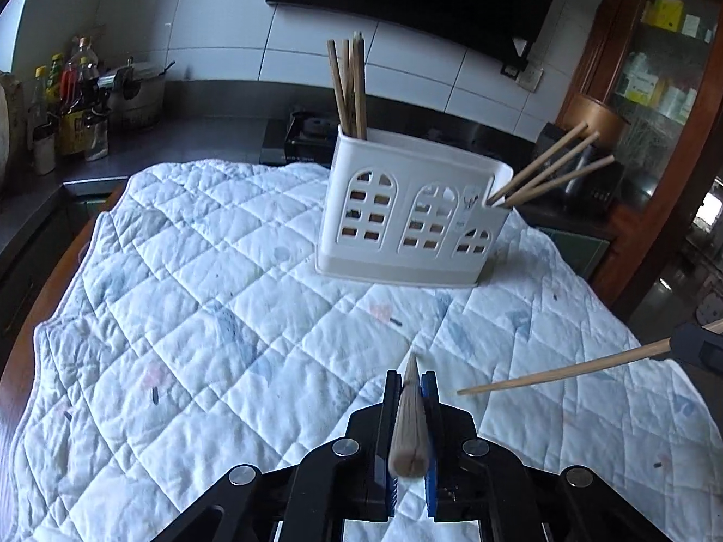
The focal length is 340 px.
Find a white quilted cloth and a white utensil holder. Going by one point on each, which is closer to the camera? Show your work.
White quilted cloth: at (202, 326), depth ~ 23.8 cm
White utensil holder: at (414, 219), depth ~ 31.6 cm
Comparison: 23.8 < 31.6
Answer: white quilted cloth
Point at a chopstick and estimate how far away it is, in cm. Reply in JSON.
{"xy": [409, 424], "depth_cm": 8.5}
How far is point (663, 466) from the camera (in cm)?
24.9
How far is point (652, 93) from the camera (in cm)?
85.0
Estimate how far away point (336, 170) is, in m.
0.277
